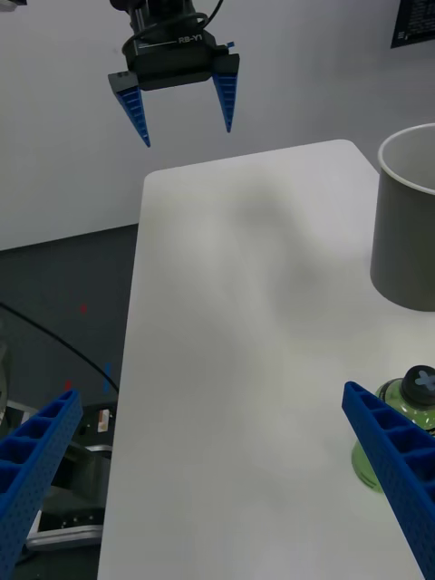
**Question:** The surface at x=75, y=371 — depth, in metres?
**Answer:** Estimated at 1.491 metres.

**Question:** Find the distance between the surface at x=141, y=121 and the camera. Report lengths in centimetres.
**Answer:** The depth is 46.2 centimetres.

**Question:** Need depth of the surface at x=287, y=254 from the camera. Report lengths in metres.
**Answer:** I'd say 0.723 metres.

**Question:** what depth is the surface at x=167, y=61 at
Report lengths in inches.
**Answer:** Looks like 18.0 inches.

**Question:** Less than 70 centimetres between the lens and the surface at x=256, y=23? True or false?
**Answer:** false

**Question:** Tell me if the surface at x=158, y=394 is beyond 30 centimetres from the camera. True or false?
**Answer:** true

